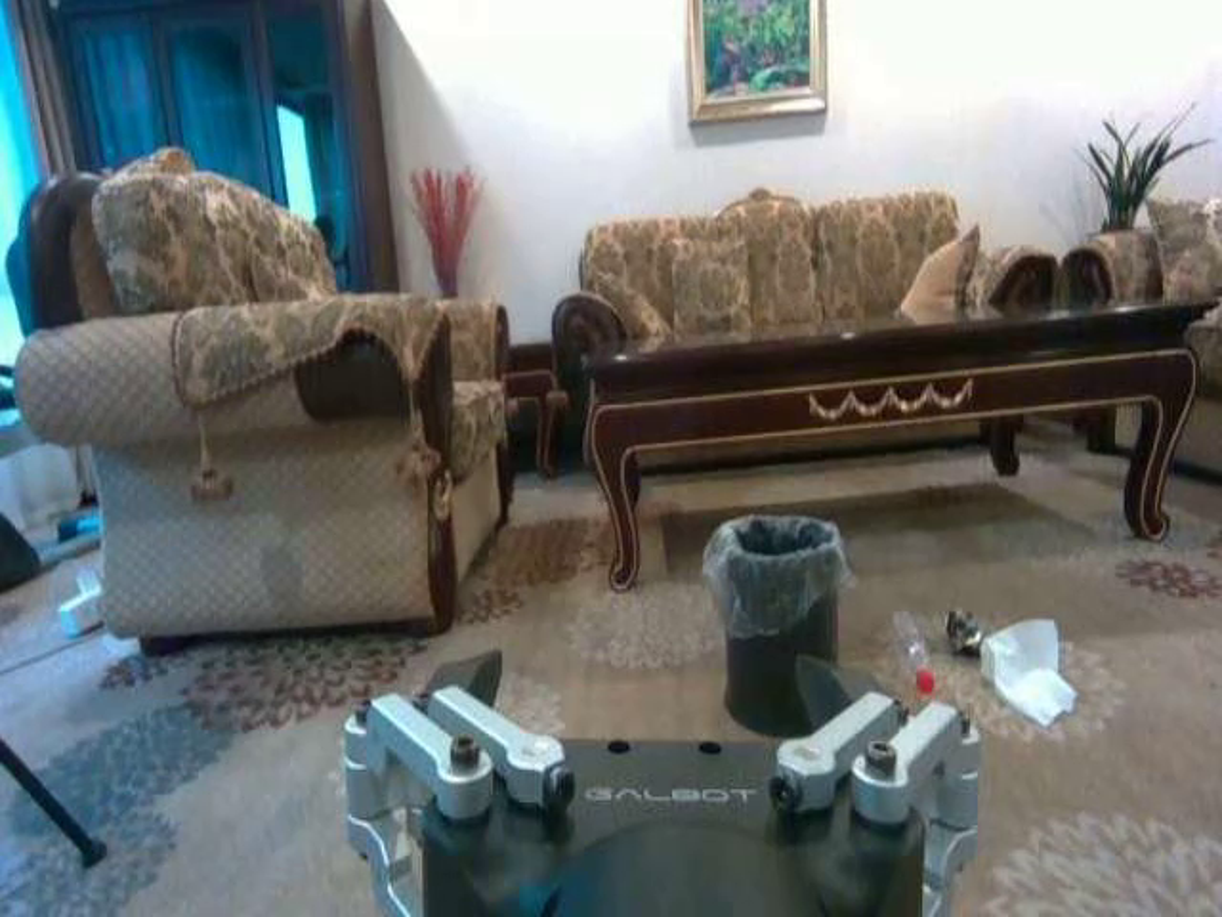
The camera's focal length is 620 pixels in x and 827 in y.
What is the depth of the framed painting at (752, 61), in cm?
350.0
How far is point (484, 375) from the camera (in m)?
2.251
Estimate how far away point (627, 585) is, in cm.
177.3
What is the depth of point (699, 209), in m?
3.593
